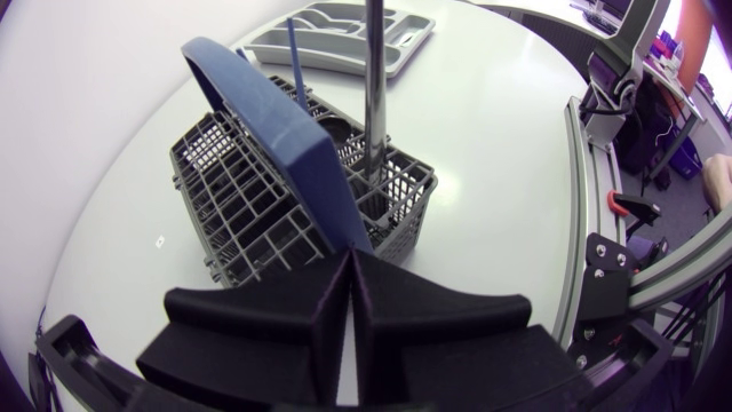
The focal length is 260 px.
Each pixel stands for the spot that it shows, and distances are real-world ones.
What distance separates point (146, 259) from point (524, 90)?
699 millimetres

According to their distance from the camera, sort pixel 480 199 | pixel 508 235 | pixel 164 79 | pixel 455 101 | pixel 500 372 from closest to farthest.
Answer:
pixel 500 372 < pixel 508 235 < pixel 480 199 < pixel 455 101 < pixel 164 79

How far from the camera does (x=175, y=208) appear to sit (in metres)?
0.331

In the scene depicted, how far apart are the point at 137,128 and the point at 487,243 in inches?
30.99

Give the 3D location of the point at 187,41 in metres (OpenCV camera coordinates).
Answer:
(-0.468, -0.404, 0.526)

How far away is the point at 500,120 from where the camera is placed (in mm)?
347

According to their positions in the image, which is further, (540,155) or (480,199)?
(540,155)

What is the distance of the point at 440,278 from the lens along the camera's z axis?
0.241m

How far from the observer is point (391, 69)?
0.390 metres

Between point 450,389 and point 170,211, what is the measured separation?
0.426 meters

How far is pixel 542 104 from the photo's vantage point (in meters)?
0.361

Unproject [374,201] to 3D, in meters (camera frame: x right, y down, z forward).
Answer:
(0.013, 0.011, 0.180)

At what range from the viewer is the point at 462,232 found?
0.867ft

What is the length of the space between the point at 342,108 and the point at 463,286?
0.306 m

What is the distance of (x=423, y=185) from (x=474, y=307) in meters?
0.149

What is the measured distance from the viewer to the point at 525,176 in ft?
0.951

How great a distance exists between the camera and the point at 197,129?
0.763 ft

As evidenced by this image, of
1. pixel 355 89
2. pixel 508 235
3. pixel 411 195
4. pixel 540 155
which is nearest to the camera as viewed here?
pixel 411 195

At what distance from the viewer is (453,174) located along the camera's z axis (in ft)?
1.001

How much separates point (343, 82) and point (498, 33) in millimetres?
461

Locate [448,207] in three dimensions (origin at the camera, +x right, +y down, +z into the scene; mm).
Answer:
(107, 24, 283)

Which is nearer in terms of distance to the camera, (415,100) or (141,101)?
(415,100)

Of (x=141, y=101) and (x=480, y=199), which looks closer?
(x=480, y=199)
